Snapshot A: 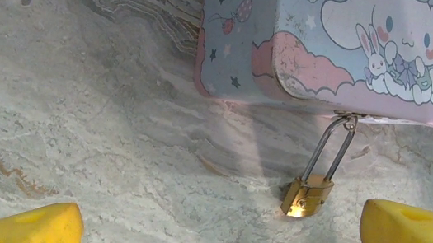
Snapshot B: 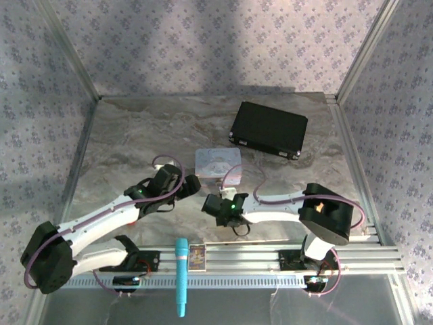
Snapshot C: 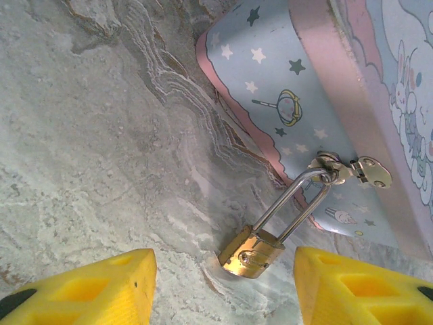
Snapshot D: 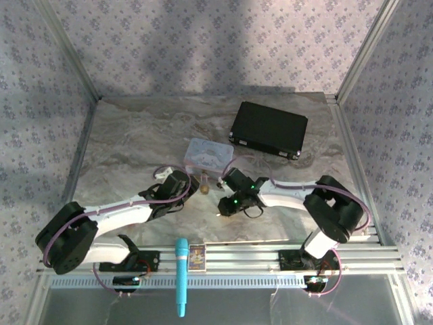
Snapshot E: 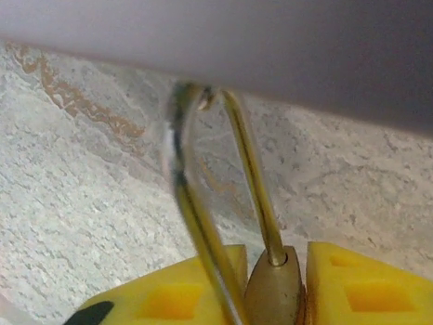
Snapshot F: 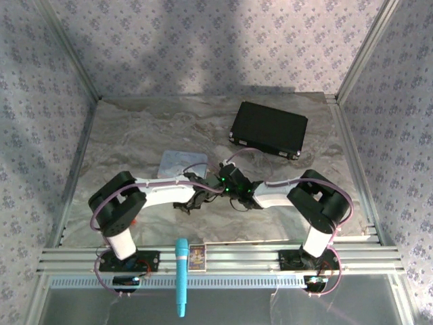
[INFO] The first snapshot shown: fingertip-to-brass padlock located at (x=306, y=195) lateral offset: right: 56 millimeters
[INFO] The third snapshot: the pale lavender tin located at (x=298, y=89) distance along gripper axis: 43 millimeters
